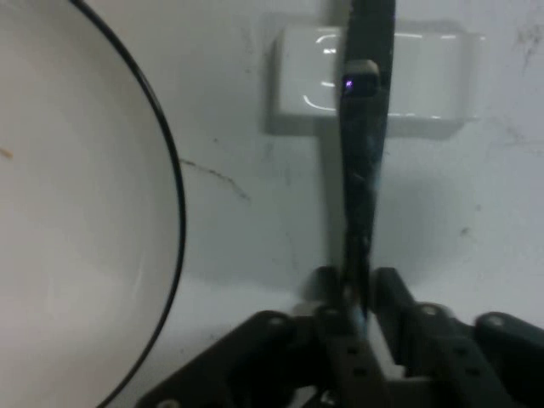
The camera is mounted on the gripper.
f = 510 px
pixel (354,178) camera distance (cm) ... 17.4
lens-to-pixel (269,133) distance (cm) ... 19.2
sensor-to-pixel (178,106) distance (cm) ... 19.0
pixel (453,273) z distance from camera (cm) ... 20.2
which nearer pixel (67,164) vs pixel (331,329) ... pixel (331,329)
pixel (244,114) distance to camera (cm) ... 19.1
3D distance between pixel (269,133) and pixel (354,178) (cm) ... 3.9
